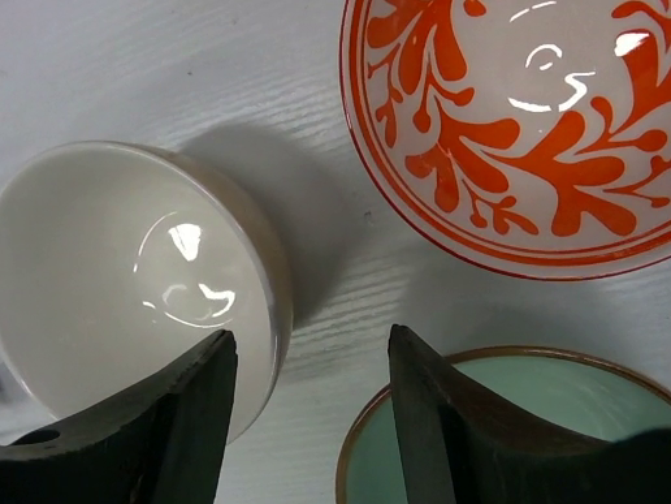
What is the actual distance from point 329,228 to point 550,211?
8.6cm

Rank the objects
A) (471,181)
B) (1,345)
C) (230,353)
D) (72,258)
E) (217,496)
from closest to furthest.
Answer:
(230,353) < (471,181) < (1,345) < (72,258) < (217,496)

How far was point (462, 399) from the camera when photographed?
90 mm

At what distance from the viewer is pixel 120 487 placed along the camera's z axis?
0.064 meters

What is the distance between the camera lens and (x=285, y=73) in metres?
0.199

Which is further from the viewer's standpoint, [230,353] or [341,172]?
[341,172]

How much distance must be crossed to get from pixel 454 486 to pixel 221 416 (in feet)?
0.229

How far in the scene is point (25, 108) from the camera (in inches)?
9.01

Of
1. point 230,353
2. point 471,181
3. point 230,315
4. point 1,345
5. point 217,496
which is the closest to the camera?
point 230,353

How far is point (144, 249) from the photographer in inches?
9.22

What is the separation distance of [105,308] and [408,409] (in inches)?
6.60

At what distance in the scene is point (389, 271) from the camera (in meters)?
0.210

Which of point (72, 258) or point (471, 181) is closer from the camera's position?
point (471, 181)

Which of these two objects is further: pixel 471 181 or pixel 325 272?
pixel 325 272

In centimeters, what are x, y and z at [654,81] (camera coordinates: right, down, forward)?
(9.5, -5.1, 15.4)

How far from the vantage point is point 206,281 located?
0.231 metres

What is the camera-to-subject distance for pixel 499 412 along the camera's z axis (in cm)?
8.4

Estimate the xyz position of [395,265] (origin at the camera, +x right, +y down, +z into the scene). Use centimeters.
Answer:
(2.4, 0.5, 20.9)

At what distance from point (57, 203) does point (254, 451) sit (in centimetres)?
14.7

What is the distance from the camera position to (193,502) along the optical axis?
97mm

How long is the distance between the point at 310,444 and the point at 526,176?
0.514 ft

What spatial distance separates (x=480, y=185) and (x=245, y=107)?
0.322ft

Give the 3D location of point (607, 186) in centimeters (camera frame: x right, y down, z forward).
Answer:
(8.3, -2.0, 15.8)
